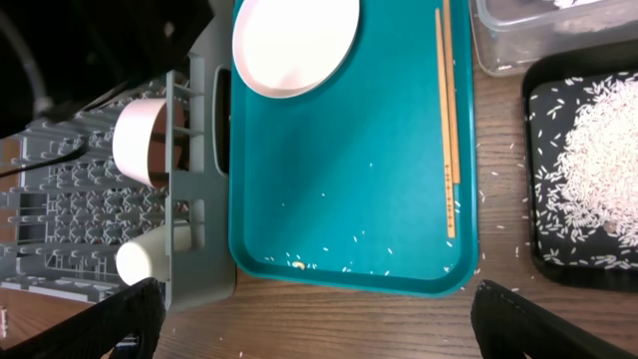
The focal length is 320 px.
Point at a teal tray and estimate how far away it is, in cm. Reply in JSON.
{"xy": [337, 148], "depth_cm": 38.7}
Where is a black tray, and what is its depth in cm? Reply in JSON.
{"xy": [608, 59], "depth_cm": 26.2}
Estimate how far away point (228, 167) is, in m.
0.449
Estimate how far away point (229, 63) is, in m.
0.466
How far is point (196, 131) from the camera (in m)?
0.410
